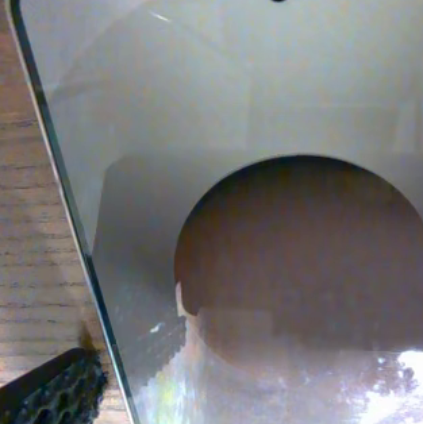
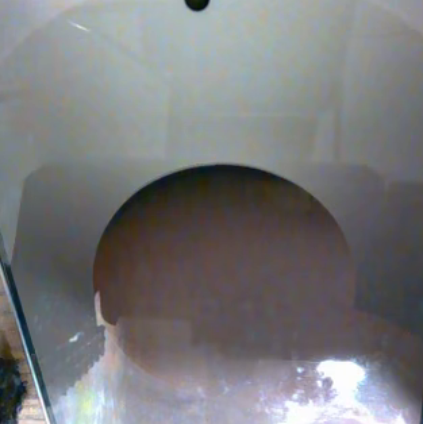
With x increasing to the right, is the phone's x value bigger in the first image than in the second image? Yes.
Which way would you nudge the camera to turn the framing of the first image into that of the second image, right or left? Right.
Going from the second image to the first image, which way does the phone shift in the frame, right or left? Right.
